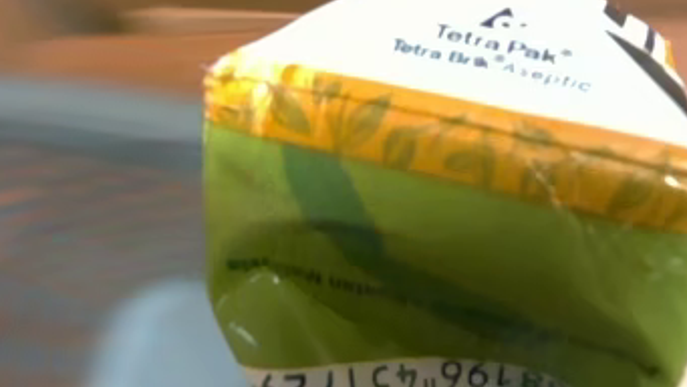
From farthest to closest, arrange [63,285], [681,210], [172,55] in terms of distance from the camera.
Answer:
[172,55], [63,285], [681,210]

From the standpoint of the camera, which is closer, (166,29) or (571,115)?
(571,115)

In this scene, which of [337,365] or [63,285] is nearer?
[337,365]

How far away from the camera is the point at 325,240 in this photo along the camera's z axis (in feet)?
0.23

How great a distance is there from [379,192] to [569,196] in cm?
1.9

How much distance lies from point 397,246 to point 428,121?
0.01 m

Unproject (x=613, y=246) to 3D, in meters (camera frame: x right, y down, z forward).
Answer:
(0.027, 0.005, 0.064)

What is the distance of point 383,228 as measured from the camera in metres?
0.07

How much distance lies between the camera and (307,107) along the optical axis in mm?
67

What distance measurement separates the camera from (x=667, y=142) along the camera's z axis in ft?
0.20

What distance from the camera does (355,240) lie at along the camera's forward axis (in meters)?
0.07

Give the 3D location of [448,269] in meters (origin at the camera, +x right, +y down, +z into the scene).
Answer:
(0.011, 0.008, 0.068)

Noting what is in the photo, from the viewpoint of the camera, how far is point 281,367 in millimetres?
74

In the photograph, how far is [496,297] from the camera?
0.07m

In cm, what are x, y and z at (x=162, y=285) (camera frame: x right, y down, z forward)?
(-13.1, 6.7, 51.4)

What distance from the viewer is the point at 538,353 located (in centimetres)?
7.0

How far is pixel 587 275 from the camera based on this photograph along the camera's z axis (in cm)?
6.5

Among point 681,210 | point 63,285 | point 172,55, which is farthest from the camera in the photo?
point 172,55

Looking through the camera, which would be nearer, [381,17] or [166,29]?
[381,17]

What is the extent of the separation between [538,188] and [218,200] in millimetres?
35

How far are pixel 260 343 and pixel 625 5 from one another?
54.0 cm
